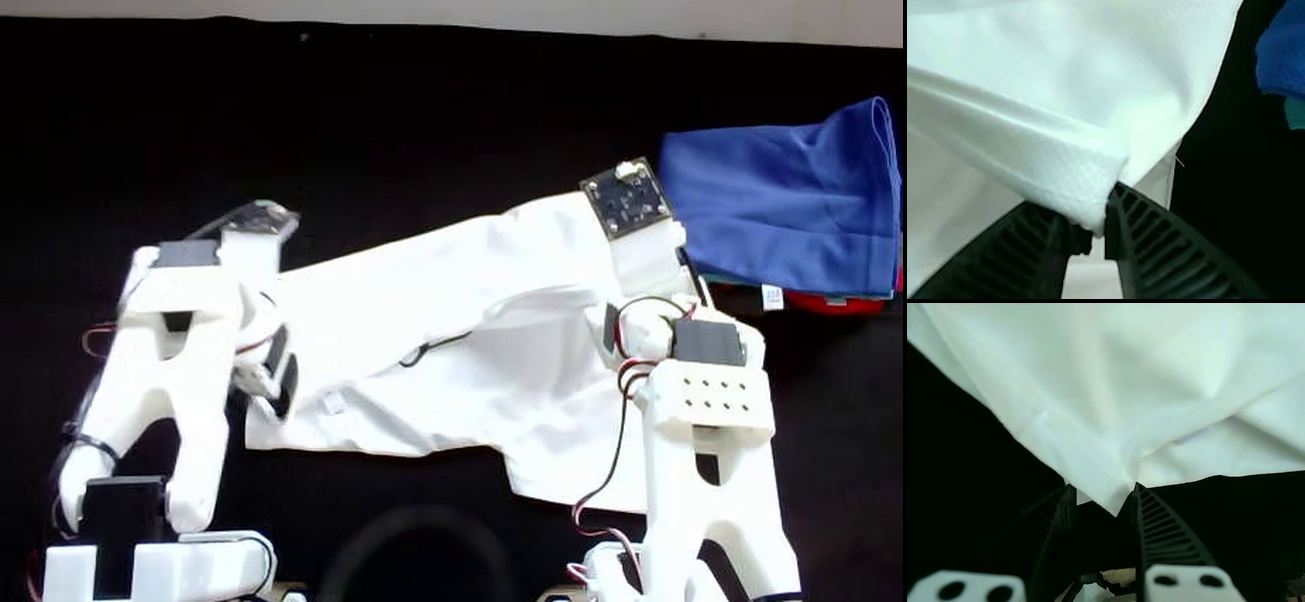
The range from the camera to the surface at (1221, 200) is 221 millimeters.
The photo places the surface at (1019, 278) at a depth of 85 millimeters.
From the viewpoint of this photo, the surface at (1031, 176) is 107 millimeters away.
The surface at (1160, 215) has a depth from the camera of 99 millimeters.
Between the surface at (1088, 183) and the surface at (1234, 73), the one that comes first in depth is the surface at (1088, 183).
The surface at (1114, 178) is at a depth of 112 millimeters.
